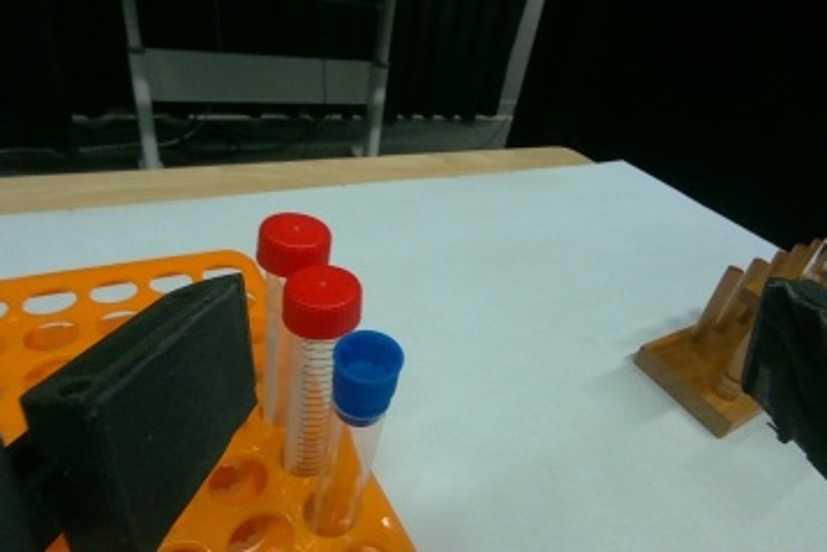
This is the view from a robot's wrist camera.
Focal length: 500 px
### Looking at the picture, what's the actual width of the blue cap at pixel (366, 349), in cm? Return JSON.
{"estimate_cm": 1.4}

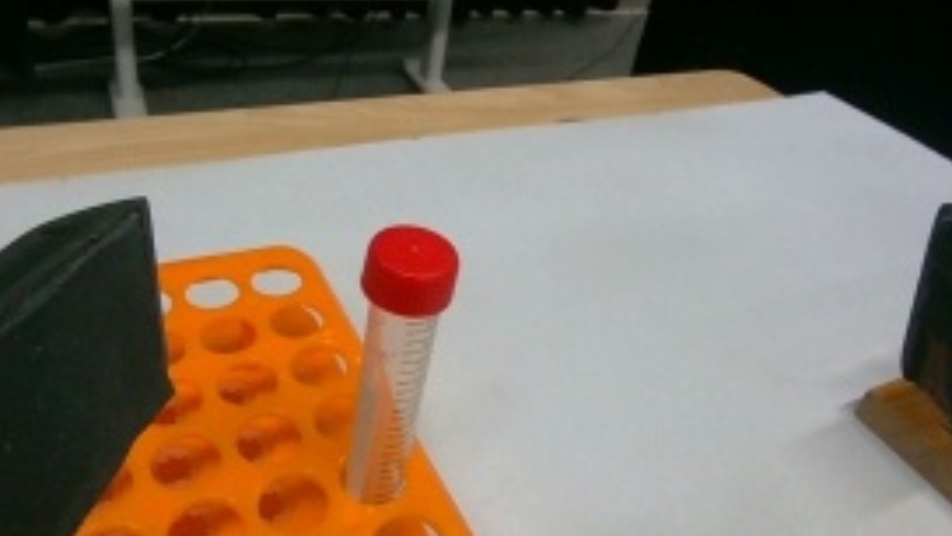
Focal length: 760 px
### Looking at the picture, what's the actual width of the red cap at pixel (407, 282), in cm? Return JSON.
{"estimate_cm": 1.9}

